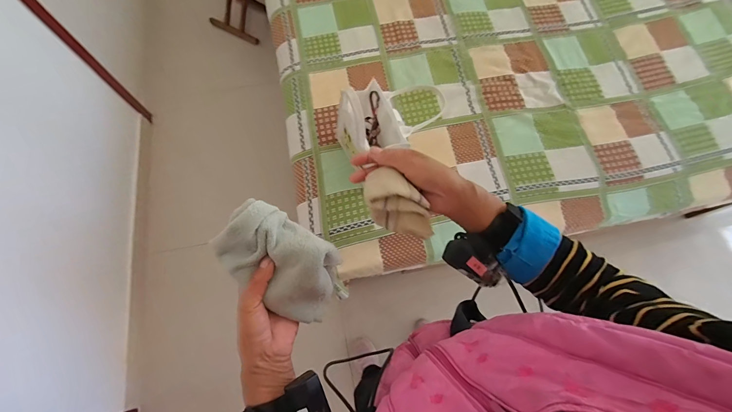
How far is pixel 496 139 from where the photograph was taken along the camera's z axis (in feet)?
3.524

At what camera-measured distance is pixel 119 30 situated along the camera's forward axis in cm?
157.9

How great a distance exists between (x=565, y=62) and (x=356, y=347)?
129.8cm

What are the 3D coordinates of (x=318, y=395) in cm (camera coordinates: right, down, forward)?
(-4.7, 18.7, 33.0)

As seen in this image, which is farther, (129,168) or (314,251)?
(129,168)

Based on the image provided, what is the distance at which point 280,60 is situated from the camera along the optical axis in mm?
1198

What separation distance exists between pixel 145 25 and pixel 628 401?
2.154 metres

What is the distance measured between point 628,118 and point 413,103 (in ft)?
2.430

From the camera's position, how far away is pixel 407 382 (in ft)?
1.024

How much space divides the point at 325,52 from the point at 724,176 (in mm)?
1408

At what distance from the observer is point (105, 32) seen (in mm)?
1536

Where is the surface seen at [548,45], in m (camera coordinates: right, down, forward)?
(0.668, -0.590, 1.230)

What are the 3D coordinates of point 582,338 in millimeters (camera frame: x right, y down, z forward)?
(157, 96, 243)

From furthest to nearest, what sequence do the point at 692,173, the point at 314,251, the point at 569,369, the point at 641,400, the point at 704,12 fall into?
the point at 704,12 → the point at 692,173 → the point at 314,251 → the point at 569,369 → the point at 641,400

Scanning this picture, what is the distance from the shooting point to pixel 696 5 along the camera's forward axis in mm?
1321

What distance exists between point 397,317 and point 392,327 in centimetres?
6.0

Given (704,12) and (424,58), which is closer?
(424,58)

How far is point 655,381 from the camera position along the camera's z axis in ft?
0.639

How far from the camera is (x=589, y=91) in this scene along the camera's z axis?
1170mm

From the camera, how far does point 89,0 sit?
146.3cm

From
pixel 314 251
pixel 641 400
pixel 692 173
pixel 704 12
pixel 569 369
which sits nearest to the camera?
pixel 641 400

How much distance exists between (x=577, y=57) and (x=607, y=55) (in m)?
0.119

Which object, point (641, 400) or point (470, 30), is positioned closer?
point (641, 400)
